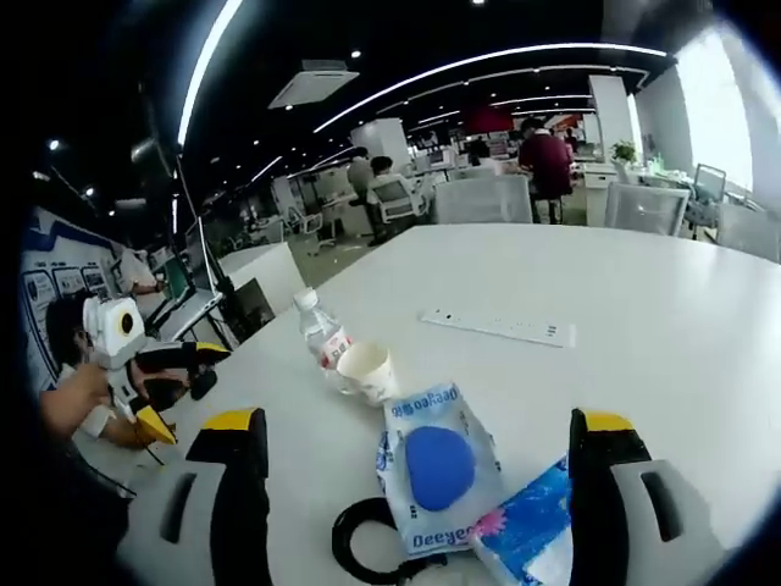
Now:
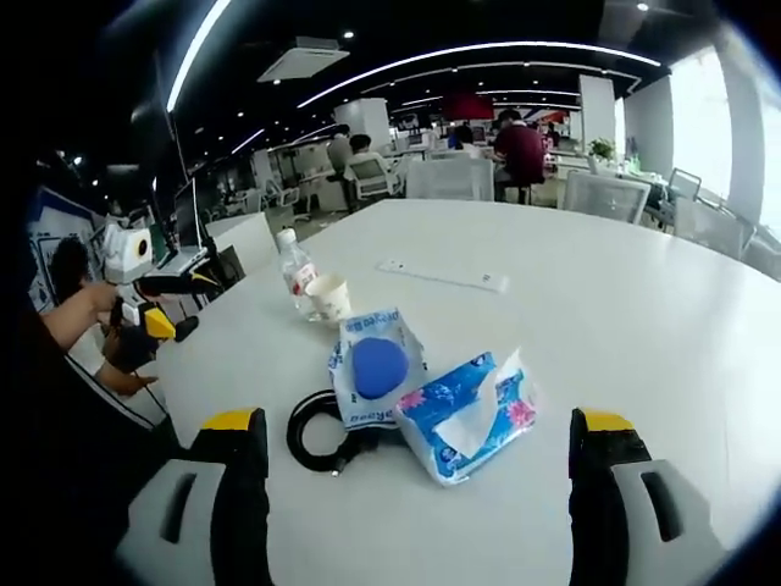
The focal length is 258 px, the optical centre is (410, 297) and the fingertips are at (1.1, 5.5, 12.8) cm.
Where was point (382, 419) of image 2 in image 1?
[453, 542]
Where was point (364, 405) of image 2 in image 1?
[427, 521]
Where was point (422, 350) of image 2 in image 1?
[493, 444]
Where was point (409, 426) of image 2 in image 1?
[492, 561]
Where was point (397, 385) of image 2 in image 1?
[465, 490]
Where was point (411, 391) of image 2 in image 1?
[489, 509]
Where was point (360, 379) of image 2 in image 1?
[418, 484]
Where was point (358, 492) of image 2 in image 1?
out of view
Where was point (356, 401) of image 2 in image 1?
[417, 515]
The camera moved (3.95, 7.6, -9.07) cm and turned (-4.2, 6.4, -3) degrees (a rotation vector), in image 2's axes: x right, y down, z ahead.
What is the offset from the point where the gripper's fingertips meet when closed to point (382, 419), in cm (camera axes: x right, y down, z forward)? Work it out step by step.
Match in image 1: (453, 542)
Lens distortion: too large to triangulate
Estimated depth ≈ 25.9 cm
Right of the camera ≈ -3.1 cm
Down from the camera ≈ 13.4 cm
From the fingertips = (right, down, depth) − fingertips = (-3.1, 13.4, 25.9) − (1.1, 5.5, 12.8) = (-4.2, 7.9, 13.1) cm
Between the fingers? no
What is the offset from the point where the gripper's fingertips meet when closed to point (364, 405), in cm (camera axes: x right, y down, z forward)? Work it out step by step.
Match in image 1: (427, 521)
Lens distortion: too large to triangulate
Estimated depth ≈ 29.0 cm
Right of the camera ≈ -5.7 cm
Down from the camera ≈ 13.2 cm
From the fingertips = (right, down, depth) − fingertips = (-5.7, 13.2, 29.0) − (1.1, 5.5, 12.8) = (-6.8, 7.7, 16.2) cm
Between the fingers? no
